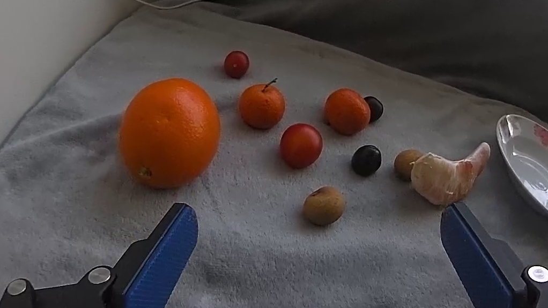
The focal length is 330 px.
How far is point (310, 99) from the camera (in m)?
0.312
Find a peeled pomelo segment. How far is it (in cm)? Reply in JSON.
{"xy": [449, 177], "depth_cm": 24.5}
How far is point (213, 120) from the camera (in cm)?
20.0
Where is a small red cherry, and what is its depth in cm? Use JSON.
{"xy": [235, 63], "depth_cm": 29.5}
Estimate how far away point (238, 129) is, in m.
0.255
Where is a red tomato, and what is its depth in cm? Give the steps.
Position in the image: (301, 145)
Opposite edges: (300, 122), (300, 169)
Size in pixels = 169 - 122 = 47 px
Real size ~ 3.5 cm
Distance from the camera = focal length * real size / size in pixels = 330 * 3.5 / 47 = 24.6 cm
